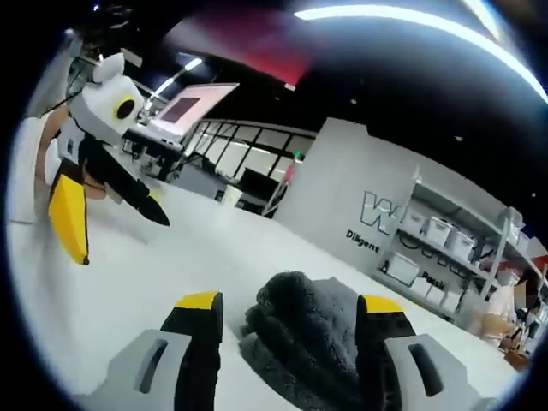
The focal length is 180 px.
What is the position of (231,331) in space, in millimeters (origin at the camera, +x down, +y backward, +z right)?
(110, -137, -49)

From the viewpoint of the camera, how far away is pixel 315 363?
96mm

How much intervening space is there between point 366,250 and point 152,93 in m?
6.633

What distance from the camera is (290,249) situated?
58.7 centimetres

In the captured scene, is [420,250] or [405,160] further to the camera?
[405,160]

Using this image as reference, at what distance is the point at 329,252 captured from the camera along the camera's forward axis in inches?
102.46

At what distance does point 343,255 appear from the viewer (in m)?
2.498

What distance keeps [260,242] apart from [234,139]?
17.458ft

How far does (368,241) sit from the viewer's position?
2372 millimetres

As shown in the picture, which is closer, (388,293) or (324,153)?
(388,293)

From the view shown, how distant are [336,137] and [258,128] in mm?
2671

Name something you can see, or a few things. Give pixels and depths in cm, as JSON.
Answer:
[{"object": "towel", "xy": [300, 338], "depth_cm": 11.2}]

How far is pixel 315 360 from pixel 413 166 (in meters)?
2.991

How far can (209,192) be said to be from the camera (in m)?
2.129

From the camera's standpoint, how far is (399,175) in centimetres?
230.3

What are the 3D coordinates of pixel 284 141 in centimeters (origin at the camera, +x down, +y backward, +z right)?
(-173.1, -413.6, -0.5)

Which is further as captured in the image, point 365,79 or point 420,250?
point 420,250

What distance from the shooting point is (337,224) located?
261.9 centimetres
